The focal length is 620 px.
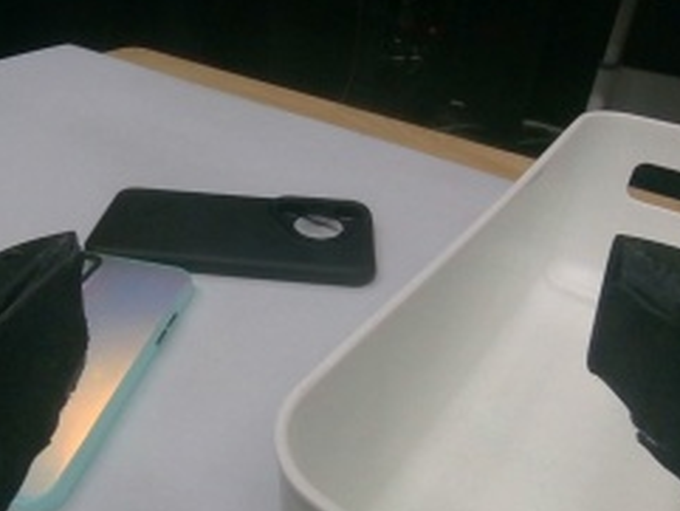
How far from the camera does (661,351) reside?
8.4 cm

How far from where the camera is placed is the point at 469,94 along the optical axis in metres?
2.044

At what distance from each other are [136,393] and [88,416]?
22mm

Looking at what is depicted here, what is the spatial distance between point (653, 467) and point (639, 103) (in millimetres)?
1585

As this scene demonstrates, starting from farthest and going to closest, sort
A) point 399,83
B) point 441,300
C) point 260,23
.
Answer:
point 399,83 > point 260,23 > point 441,300

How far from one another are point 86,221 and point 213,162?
0.374ft

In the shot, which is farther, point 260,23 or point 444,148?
point 260,23

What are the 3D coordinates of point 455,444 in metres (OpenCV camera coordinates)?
(0.045, 0.075, 0.251)

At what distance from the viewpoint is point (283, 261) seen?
0.333m

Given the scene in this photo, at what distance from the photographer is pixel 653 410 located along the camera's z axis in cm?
8.6

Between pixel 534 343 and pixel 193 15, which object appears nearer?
pixel 534 343

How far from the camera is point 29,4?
1217 mm

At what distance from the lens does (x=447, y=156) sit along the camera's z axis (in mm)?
537

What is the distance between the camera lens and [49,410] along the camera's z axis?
3.20 inches

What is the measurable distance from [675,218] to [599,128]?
0.189 ft

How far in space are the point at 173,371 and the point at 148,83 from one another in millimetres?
399

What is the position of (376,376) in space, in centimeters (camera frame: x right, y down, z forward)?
(1.0, 3.4, 17.7)

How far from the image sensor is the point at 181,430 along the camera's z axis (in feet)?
0.802

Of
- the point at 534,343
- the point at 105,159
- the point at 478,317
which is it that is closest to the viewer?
the point at 478,317

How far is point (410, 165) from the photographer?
1.551ft

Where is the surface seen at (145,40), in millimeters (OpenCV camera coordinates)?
(-524, -578, 1584)

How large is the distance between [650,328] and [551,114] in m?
1.947

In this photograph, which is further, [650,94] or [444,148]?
[650,94]
